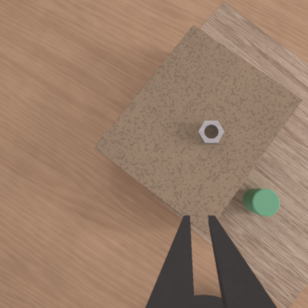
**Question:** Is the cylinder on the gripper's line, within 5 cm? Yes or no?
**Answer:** no

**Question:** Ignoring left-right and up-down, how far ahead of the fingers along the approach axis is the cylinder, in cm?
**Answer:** 13.2 cm

